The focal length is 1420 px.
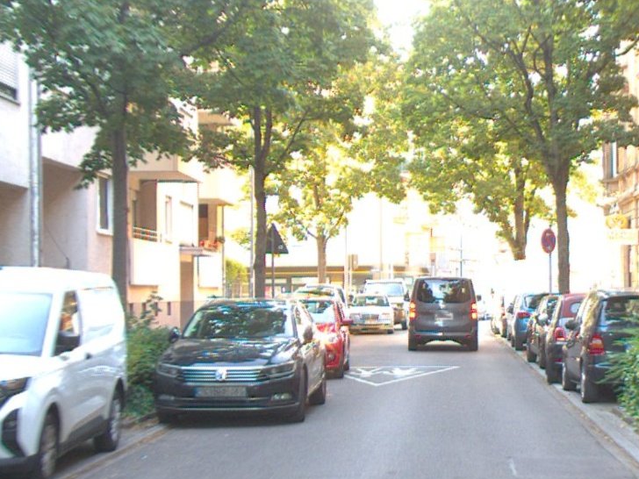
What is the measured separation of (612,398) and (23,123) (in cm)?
1324

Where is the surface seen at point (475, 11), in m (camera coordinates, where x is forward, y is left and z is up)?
(31.08, -3.42, 4.76)

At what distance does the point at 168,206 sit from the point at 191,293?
459cm

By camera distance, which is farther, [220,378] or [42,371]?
[220,378]

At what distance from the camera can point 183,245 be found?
45.0 m

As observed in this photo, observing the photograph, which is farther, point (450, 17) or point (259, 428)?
point (450, 17)

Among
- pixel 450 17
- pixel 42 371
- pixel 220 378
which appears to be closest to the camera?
pixel 42 371

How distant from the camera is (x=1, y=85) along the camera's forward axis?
2733cm

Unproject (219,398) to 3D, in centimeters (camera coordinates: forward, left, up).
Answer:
(1697, 117, -180)

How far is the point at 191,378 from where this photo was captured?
56.3ft

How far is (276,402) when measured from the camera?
676 inches

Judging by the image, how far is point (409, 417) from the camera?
18.4 meters

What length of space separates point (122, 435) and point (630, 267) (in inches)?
1523

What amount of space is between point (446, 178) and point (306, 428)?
36.3 metres

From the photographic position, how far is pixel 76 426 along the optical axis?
13.0m

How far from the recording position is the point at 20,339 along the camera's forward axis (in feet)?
45.6

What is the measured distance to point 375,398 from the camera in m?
21.5

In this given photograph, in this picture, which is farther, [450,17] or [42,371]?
[450,17]

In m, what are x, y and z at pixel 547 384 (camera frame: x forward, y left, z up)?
(24.93, -4.05, -2.46)

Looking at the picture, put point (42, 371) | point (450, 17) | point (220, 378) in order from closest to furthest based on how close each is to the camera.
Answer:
point (42, 371)
point (220, 378)
point (450, 17)

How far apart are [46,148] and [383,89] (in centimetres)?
2373

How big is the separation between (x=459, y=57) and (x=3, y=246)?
34.0ft

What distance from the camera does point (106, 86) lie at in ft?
65.3
